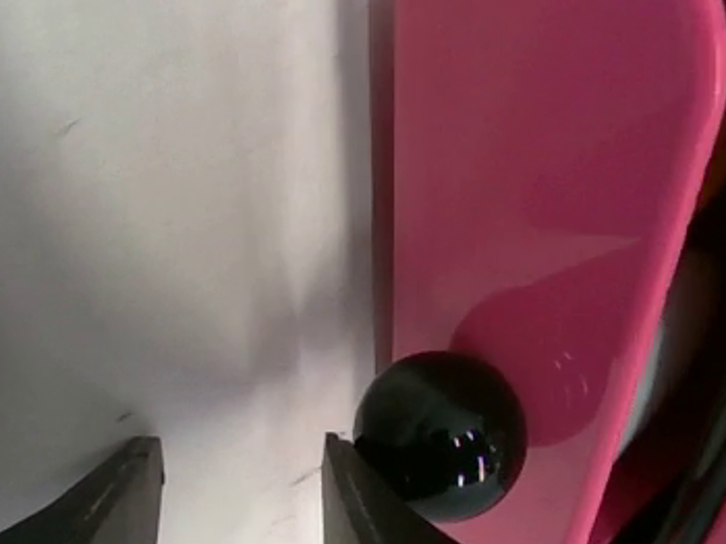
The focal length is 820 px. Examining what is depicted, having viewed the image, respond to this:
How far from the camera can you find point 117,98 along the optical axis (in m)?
0.105

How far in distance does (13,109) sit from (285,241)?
5.6 centimetres

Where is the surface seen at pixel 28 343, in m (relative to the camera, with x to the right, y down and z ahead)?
(-0.048, 0.010, 0.112)

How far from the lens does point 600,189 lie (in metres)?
0.110

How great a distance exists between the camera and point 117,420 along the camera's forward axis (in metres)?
0.132

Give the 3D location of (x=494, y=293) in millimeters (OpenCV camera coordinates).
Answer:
(20, 4, 131)

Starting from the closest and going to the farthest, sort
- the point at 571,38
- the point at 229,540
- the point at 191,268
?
the point at 571,38 < the point at 191,268 < the point at 229,540

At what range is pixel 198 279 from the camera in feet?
0.428

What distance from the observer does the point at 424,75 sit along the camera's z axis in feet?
0.400

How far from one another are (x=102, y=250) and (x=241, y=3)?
0.128 ft

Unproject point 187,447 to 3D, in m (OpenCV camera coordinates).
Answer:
(-0.033, 0.033, 0.148)

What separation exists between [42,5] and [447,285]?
0.247ft

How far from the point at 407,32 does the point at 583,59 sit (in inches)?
1.09

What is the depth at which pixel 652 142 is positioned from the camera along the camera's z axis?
10.2 cm

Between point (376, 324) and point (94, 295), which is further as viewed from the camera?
point (376, 324)

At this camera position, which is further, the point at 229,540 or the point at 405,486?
the point at 229,540

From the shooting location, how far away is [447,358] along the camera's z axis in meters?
0.138

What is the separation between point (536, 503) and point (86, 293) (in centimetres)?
8.6

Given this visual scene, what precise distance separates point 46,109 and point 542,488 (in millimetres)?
100

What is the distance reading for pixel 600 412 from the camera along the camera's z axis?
125mm

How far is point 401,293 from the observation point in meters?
0.148

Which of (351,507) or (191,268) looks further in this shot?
(191,268)

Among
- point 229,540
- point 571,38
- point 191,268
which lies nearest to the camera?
point 571,38
